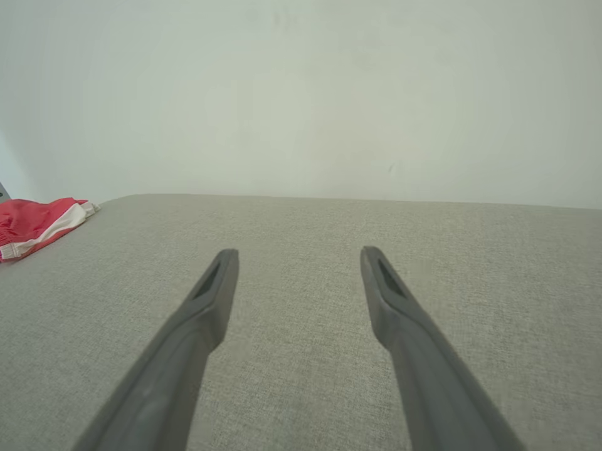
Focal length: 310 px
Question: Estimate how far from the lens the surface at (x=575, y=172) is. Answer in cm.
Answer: Its depth is about 42.5 centimetres.

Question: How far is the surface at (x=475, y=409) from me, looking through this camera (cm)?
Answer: It's roughly 5.3 centimetres from the lens.

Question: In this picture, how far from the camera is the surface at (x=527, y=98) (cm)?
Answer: Its depth is about 41.6 centimetres.

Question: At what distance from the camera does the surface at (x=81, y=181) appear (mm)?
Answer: The depth is 869 millimetres.

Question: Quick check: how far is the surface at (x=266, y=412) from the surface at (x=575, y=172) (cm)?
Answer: My estimate is 52.7 centimetres.

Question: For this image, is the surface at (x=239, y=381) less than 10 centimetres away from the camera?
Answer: No.

